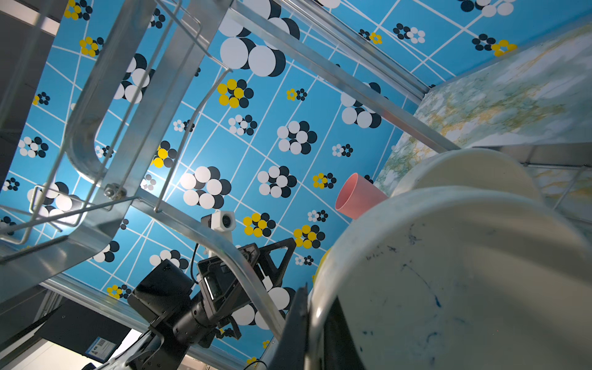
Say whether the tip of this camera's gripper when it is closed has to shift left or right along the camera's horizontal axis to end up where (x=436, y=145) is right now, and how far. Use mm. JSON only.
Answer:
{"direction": "right", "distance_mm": 132}

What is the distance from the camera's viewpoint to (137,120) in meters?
0.18

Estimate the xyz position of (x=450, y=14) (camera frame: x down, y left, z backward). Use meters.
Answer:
(-0.285, -0.261, -0.379)

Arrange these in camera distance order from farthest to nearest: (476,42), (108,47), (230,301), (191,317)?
(476,42) → (191,317) → (230,301) → (108,47)

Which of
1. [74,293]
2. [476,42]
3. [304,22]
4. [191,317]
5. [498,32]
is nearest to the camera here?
[191,317]

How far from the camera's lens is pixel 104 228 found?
7.45 inches

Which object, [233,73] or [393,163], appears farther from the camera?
[233,73]

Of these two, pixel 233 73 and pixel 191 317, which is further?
pixel 233 73

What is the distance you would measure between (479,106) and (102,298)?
112.6 centimetres

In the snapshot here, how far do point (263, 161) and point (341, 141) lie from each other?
0.812 ft

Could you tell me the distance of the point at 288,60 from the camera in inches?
23.69

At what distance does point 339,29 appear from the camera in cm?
56.8

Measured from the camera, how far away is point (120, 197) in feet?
0.62

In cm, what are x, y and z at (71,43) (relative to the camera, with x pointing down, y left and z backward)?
(-35.4, 65.7, -57.5)

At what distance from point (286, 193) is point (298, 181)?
0.173ft

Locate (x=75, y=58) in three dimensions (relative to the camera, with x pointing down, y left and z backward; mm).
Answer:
(-320, 651, -581)

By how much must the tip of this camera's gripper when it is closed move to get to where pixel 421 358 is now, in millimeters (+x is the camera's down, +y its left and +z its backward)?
(40, -62, -18)

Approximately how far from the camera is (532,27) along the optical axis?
1.042ft

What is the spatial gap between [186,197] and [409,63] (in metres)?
0.74

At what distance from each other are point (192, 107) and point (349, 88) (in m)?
0.57

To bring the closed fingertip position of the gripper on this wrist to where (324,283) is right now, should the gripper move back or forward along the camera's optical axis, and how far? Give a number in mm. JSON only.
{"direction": "back", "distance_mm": 23}

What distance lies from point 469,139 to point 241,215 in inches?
23.63

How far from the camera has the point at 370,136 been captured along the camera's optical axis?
639 millimetres

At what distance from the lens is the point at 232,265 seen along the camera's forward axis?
211 mm

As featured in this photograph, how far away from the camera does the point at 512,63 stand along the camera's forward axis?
32.0cm

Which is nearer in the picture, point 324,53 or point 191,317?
point 191,317

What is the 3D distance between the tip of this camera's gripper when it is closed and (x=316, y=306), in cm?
2.7
